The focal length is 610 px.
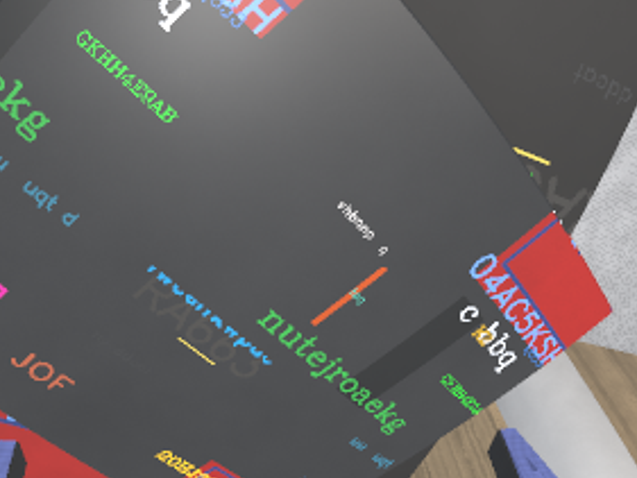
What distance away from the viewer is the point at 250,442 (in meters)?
0.20

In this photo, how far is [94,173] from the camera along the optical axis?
0.15 meters

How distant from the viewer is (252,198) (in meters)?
0.16

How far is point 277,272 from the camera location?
0.17m

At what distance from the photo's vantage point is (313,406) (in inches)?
7.80

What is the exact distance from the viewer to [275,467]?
0.21m

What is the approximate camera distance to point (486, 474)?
1078 mm

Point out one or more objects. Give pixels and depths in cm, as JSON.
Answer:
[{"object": "box", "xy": [214, 205], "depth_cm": 15.6}]

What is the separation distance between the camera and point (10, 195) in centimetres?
14.4
